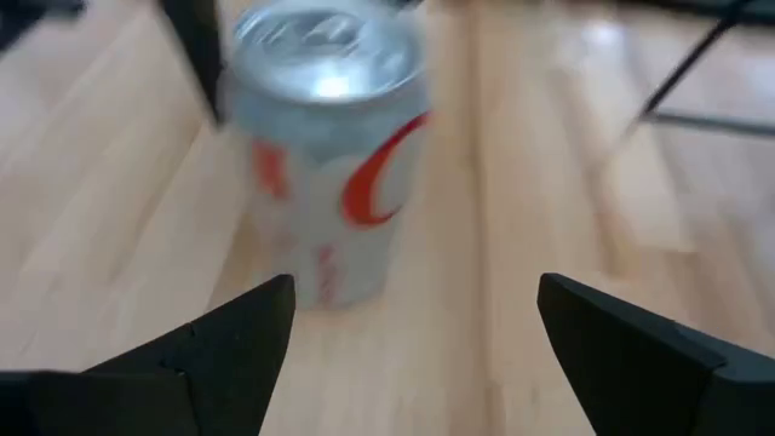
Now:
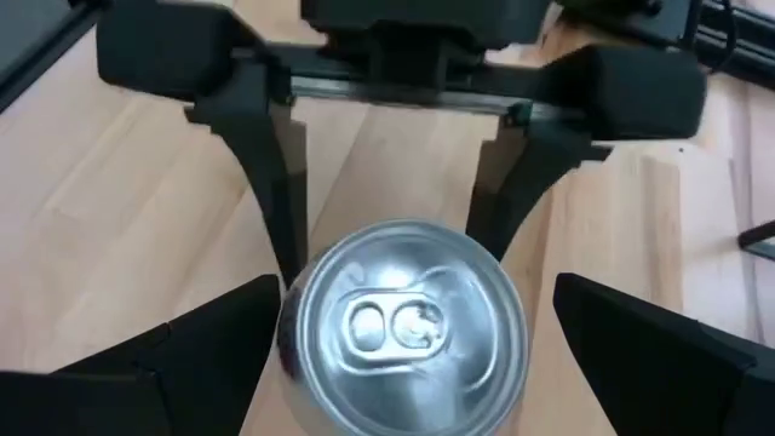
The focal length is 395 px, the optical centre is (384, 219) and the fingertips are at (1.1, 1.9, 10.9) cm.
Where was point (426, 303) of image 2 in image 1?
[347, 14]
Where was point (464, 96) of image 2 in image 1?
out of view
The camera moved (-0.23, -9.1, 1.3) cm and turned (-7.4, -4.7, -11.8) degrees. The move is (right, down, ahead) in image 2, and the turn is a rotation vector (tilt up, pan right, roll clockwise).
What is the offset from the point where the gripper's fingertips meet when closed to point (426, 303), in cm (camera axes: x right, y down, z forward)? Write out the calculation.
In image 1: (347, 14)
Lens distortion: small
With the camera's turn undone = (347, 14) rotated by (7.4, 4.7, 11.8) degrees = (429, -56)
Shift in y = -56 - 303 = -359 px
Pixels from centre = -56 - 219 = -275 px
Depth = (focal length · move down - pixels from centre · move ahead) / shift = (395 · (-9.1) - (-275) · 1.3) / (-359) = (-3594.5 - (-357.5)) / (-359) = -3237 / (-359) = 9.0 cm
Right of the camera = (x - centre x) · depth / focal length = (426 - 384) · 9.0 / 395 = 1.0 cm
Down from the camera = (y - centre y) · depth / focal length = (303 - 219) · 9.0 / 395 = 1.9 cm
Offset = (right, down, depth) - fingertips = (1.0, 1.9, 9.0) - (1.1, 1.9, 10.9) = (-0.1, 0.0, -1.9) cm
Would the fingertips close on that exact spot? yes
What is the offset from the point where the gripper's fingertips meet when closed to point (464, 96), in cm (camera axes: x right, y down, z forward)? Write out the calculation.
In image 1: out of view, so can't triangulate
Depth ≈ 13.9 cm
Right of the camera = (x - centre x) · depth / focal length = (464 - 384) · 13.9 / 395 = 2.8 cm
Down from the camera = (y - centre y) · depth / focal length = (96 - 219) · 13.9 / 395 = -4.3 cm
Offset = (right, down, depth) - fingertips = (2.8, -4.3, 13.9) - (1.1, 1.9, 10.9) = (1.7, -6.2, 3.0) cm
Would the fingertips close on that exact spot? no
